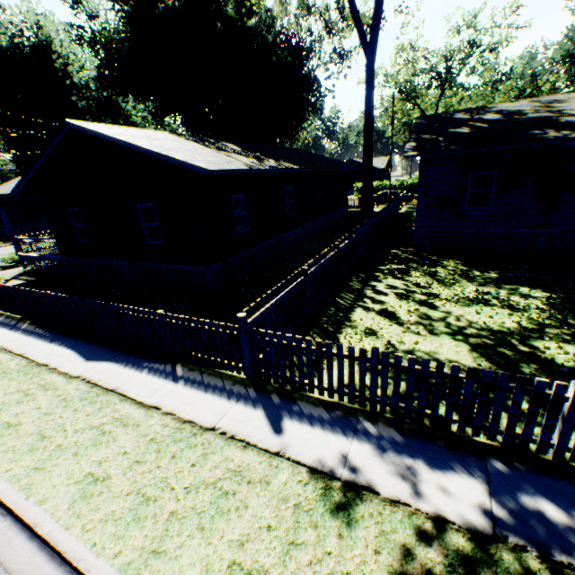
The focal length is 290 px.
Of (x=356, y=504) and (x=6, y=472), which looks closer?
(x=356, y=504)

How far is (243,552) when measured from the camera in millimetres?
3242

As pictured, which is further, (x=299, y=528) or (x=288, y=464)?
(x=288, y=464)

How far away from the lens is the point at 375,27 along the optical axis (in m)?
17.9

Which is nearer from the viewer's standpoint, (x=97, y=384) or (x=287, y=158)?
(x=97, y=384)

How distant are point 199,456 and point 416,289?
856cm

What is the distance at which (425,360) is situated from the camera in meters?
4.34

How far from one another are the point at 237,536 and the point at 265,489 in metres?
0.61

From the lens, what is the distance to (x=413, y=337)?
23.9ft

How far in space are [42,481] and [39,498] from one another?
1.00 ft

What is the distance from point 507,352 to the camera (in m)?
6.40

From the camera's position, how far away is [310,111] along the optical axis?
35.4 meters

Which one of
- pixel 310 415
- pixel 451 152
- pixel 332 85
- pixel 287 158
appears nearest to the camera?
pixel 310 415

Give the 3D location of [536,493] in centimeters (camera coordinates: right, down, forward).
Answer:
(310, 256, 357)

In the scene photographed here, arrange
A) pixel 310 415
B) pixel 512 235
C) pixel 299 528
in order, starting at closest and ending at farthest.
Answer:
pixel 299 528
pixel 310 415
pixel 512 235

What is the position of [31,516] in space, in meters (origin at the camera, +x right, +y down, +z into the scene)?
(-3.39, 3.03, 3.81)

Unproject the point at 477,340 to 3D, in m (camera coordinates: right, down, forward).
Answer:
(4.59, 1.27, 6.95)

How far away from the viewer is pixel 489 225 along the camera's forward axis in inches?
515

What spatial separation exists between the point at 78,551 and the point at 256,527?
6.89ft

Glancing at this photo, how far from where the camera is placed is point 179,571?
3131mm

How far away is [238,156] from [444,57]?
1535 inches

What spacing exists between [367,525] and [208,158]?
11.1 m

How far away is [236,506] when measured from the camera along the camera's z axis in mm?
3719
